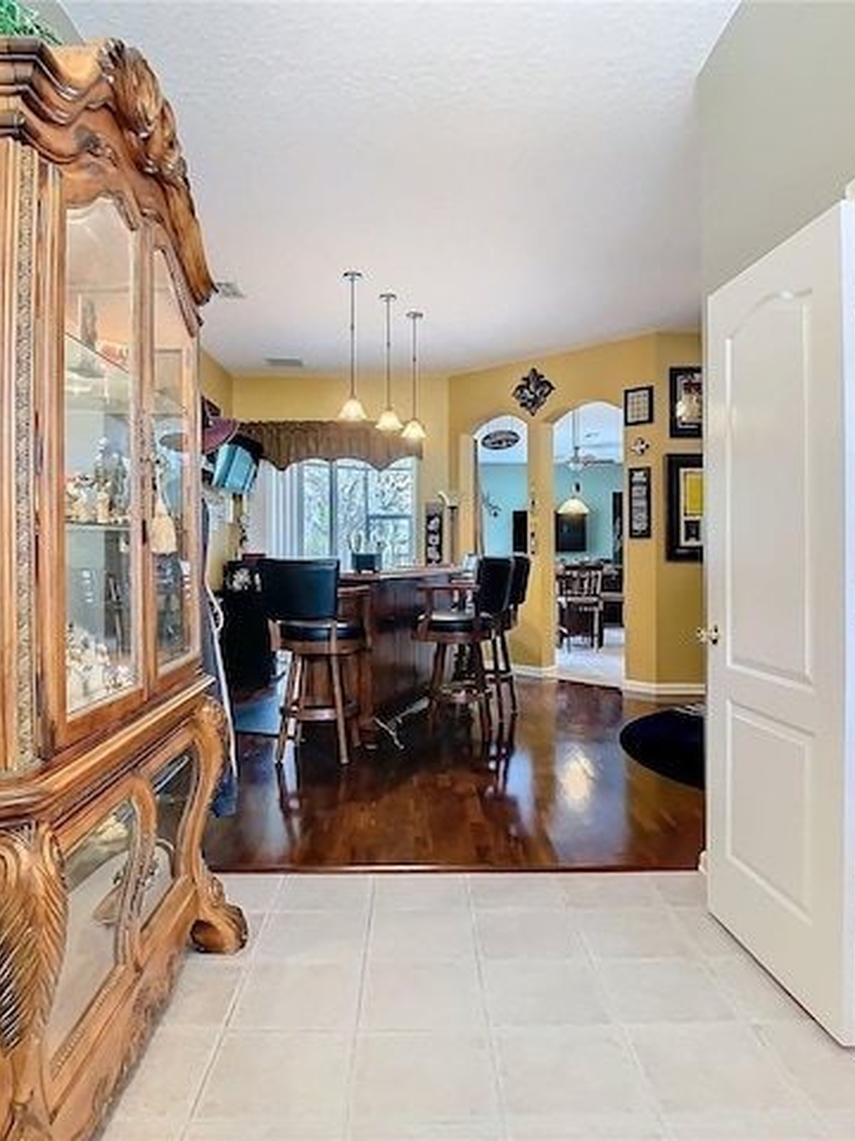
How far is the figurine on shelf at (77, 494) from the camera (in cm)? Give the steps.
Opposite edges: (77, 473), (77, 521)
Actual size: about 9.2 cm
Apparent size = 521 - 473 = 48 px
Focal length: about 720 px
Distance from the camera = focal length * actual size / apparent size = 720 * 9.2 / 48 = 138.0 cm
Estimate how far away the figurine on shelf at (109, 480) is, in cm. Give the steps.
Opposite edges: (107, 438), (105, 523)
Actual size: about 18.1 cm
Apparent size = sqrt((107 - 105)^2 + (523 - 438)^2) = 85 px
Distance from the camera = focal length * actual size / apparent size = 720 * 18.1 / 85 = 153.3 cm
